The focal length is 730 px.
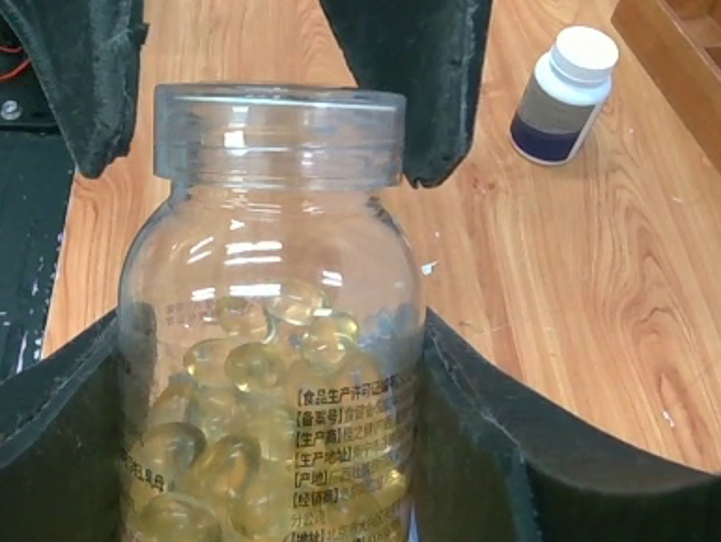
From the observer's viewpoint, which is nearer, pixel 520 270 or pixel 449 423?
pixel 449 423

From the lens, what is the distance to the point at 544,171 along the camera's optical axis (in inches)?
20.14

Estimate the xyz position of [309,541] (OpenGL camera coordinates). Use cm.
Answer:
(-0.7, -3.8, -10.4)

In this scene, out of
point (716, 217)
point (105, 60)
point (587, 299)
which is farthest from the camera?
point (716, 217)

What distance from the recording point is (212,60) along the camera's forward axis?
1.744ft

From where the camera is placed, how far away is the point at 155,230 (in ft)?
0.350

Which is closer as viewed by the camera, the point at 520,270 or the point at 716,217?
the point at 520,270

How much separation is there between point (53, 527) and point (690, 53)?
556 millimetres

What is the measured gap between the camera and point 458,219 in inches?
18.92

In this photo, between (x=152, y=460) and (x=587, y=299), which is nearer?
(x=152, y=460)

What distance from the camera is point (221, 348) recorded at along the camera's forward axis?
0.326 ft

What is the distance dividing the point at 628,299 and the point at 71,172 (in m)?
0.363

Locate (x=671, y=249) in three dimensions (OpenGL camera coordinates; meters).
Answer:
(0.202, 0.015, -0.489)

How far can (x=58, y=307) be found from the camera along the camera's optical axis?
0.411m

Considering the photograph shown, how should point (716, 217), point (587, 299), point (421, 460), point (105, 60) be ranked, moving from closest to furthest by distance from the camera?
point (105, 60) → point (421, 460) → point (587, 299) → point (716, 217)

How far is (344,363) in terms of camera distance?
102 mm

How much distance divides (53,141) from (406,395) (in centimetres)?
43.1

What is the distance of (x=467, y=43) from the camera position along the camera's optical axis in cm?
12.7

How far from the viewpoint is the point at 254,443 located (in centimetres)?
10.1

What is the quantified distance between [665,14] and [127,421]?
55.1 cm

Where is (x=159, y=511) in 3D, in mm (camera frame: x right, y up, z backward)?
(-29, -34, -104)

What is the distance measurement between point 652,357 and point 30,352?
359 millimetres
